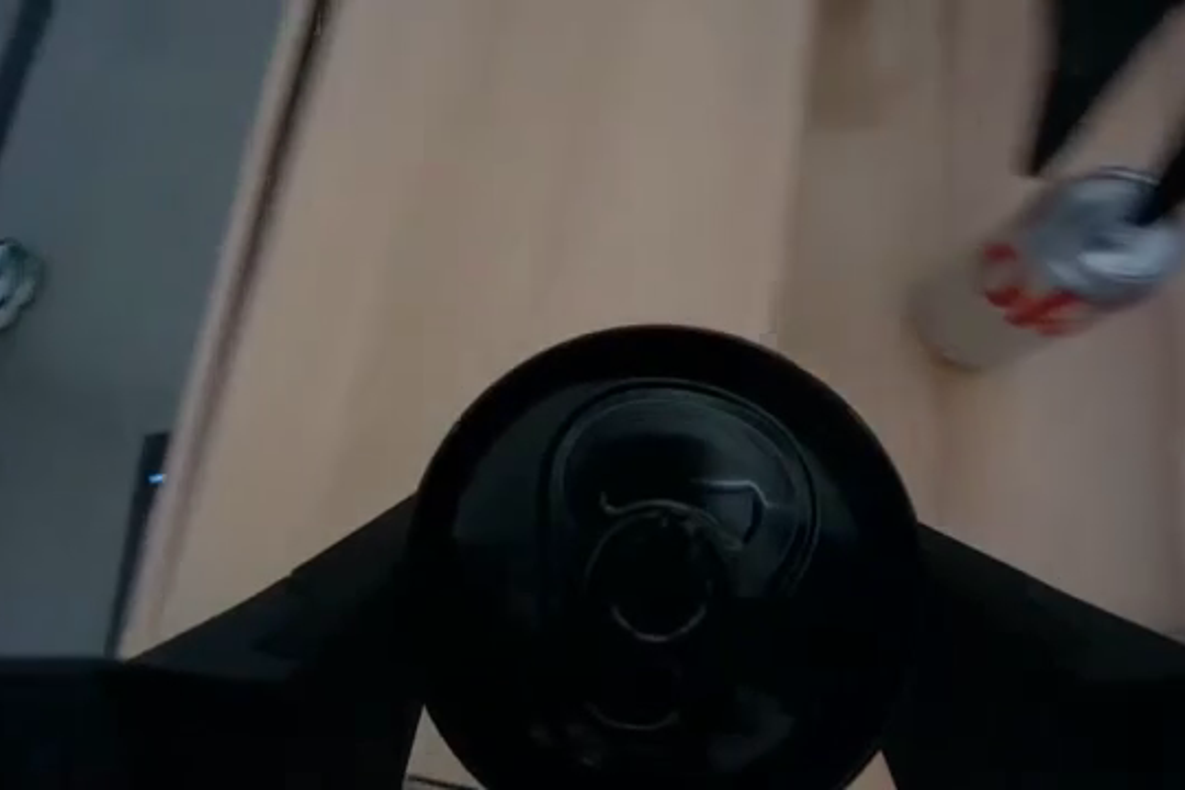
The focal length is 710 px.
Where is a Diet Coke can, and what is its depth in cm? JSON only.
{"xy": [1076, 264], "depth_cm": 29.7}
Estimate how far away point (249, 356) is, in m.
0.258
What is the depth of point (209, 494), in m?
0.246
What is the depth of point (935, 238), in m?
0.421
